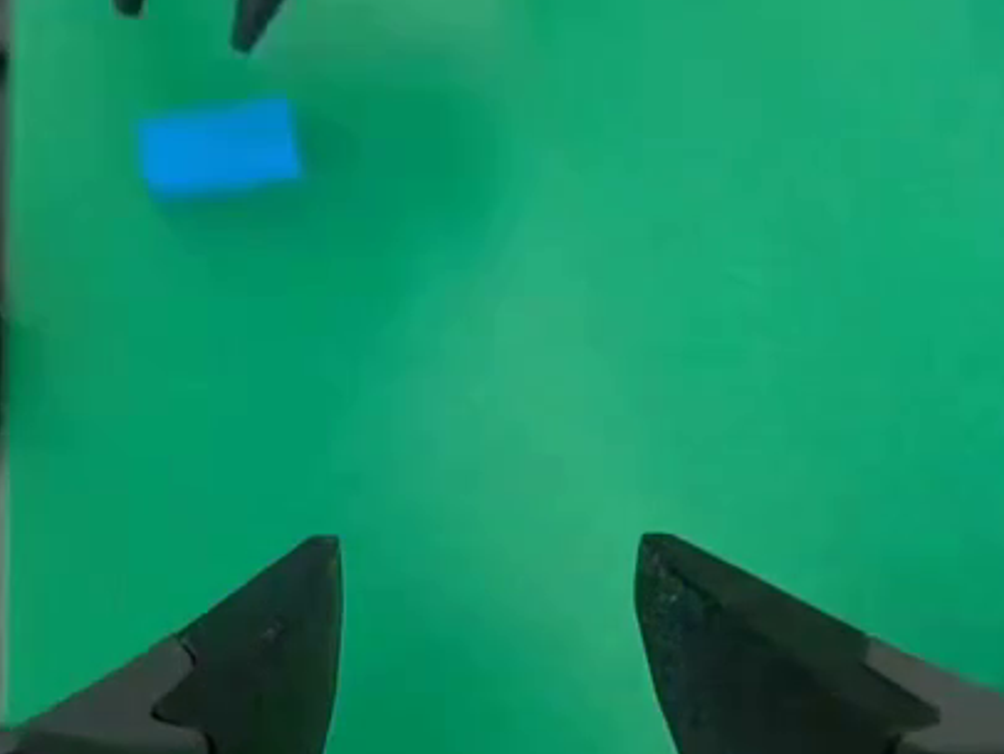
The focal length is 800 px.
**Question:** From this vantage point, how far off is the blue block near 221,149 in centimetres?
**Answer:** 30.5

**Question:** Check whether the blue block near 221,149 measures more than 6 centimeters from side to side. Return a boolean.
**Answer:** false

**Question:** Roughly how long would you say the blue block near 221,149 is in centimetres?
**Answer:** 5.9

